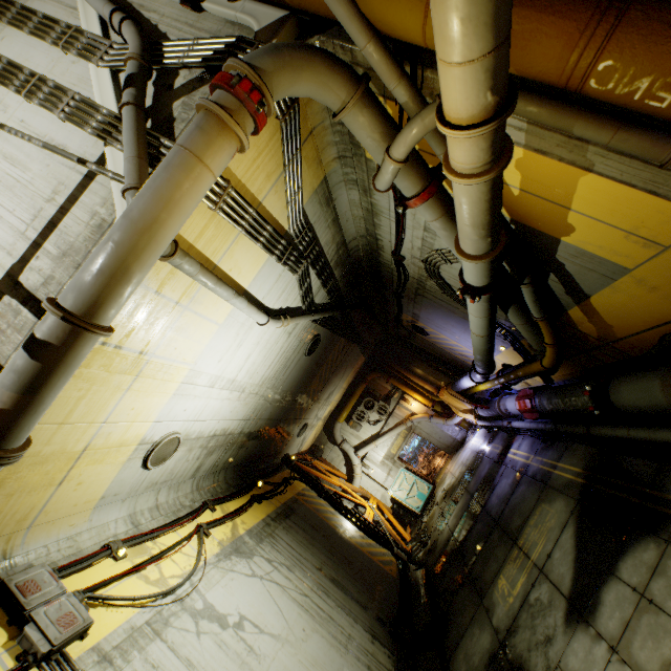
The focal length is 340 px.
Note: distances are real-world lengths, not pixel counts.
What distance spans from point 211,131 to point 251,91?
56cm

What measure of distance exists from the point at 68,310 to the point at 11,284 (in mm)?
1830

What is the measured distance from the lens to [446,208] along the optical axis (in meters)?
5.02

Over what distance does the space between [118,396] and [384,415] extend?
16.5 meters

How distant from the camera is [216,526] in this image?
316 inches

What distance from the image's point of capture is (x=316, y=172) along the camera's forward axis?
6.20 m

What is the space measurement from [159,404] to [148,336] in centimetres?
163

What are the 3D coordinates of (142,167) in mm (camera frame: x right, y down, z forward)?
(-2205, -1918, 3824)

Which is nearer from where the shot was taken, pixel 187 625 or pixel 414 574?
pixel 187 625

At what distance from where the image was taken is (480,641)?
677cm

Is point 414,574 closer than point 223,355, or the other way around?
point 223,355

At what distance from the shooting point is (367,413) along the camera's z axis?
66.0 feet

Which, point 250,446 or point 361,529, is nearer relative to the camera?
point 250,446

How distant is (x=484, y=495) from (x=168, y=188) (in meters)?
12.2

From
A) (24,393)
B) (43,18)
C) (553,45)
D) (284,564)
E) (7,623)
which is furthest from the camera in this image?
(284,564)

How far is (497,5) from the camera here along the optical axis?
2.09m

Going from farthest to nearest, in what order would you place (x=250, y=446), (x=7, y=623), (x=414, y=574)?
1. (x=414, y=574)
2. (x=250, y=446)
3. (x=7, y=623)

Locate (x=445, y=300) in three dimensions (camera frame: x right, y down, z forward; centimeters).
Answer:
(319, -102, 976)

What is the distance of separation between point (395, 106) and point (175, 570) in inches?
335

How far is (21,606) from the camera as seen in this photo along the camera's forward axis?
409 cm

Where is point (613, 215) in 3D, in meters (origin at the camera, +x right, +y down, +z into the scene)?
(3.46, -1.49, 4.17)

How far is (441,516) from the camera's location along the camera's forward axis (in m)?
14.1

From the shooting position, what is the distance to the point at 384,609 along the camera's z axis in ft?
30.0
